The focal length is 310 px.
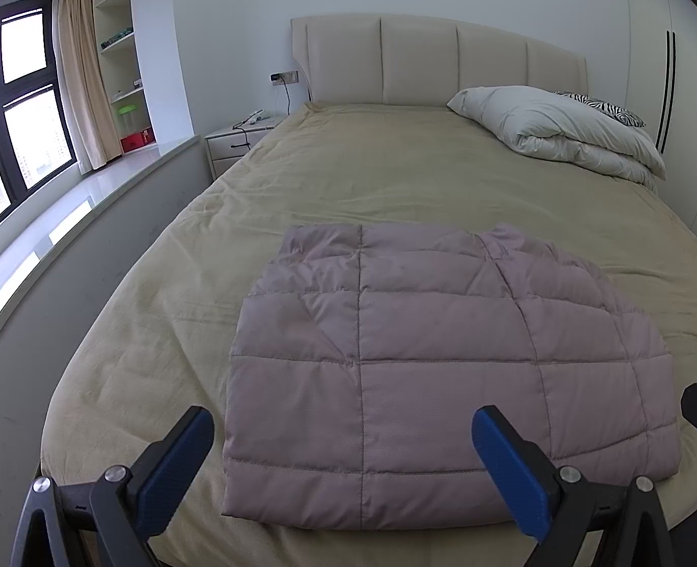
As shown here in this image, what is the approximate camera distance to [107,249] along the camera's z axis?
1062mm

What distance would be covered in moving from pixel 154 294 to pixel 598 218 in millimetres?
983

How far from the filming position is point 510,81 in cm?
138.5

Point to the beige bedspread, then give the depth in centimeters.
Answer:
[393, 182], 69.7 centimeters

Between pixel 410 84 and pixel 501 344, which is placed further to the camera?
pixel 410 84

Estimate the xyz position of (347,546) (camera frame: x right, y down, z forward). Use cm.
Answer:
(0.0, 19.1, 17.0)

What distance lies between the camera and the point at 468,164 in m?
0.82

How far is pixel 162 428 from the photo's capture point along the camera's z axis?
0.24 meters

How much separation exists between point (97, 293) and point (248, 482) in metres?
1.29

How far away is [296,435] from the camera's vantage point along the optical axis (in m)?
0.19

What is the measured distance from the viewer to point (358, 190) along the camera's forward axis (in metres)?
0.66

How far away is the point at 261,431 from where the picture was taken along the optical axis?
189mm

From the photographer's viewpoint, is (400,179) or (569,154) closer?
(400,179)

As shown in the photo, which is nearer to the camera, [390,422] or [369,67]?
[390,422]

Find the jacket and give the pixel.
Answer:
(444, 371)

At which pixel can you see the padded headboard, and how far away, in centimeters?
(433, 60), 141.8 centimeters

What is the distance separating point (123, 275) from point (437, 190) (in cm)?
132.5

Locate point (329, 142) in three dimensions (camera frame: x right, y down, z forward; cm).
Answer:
(-6.0, -48.1, 99.2)

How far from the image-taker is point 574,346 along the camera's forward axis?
0.22 metres

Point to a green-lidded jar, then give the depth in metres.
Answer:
[126, 121], 1.644 metres

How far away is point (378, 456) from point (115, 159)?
2.49 m
